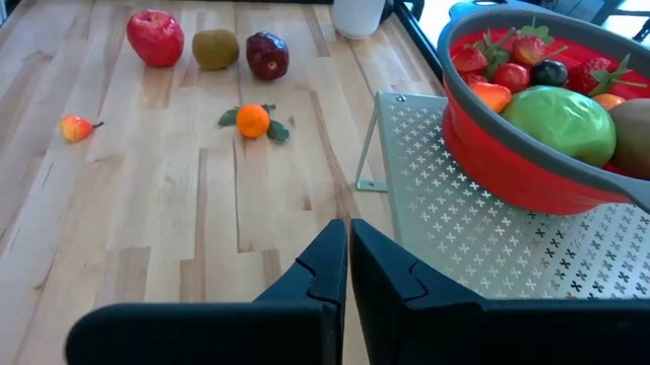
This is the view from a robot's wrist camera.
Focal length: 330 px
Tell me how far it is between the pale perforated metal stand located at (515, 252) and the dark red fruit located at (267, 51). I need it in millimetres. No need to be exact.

Straight line: 413 mm.

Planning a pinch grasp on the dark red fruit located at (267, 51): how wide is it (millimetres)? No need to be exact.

About 62 mm across.

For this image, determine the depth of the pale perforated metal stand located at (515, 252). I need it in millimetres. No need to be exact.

Estimated at 225 mm.

